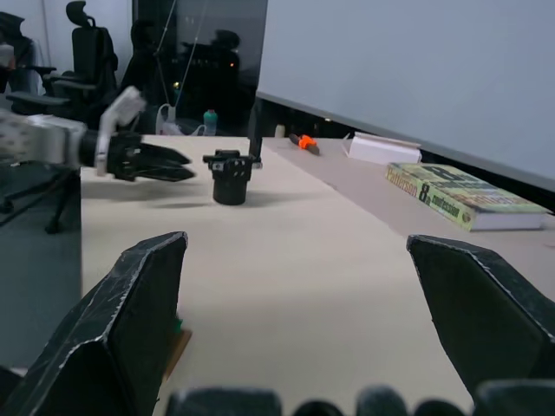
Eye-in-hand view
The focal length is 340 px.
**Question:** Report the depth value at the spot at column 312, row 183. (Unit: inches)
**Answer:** Looks like 23.2 in.

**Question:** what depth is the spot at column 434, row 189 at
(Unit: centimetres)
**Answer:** Looks like 56.4 cm.

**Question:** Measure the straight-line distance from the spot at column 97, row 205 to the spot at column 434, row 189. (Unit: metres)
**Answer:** Approximately 0.499 m.

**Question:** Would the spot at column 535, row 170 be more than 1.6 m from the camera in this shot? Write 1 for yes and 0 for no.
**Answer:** 0

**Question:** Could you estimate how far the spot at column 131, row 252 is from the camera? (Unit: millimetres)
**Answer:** Close to 78 mm.

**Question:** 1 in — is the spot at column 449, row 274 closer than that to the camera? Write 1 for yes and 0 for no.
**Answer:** 0

